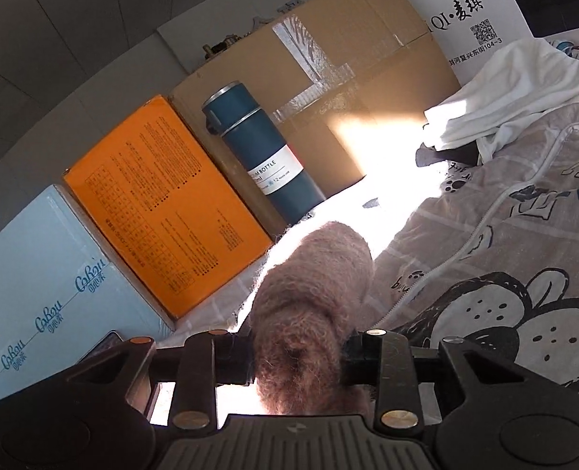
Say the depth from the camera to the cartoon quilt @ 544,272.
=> Looking through the camera, the cartoon quilt @ 544,272 is about 15.9 cm away.
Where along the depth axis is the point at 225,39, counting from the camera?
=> The camera sees the point at 225,39 at a depth of 366.9 cm.
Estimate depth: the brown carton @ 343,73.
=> Seen from the camera, the brown carton @ 343,73 lies at a depth of 48.9 cm.
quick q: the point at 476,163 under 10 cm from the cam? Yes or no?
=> no
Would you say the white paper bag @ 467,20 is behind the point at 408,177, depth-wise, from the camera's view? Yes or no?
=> yes
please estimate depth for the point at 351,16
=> The point at 351,16 appears at a camera distance of 46.8 cm.
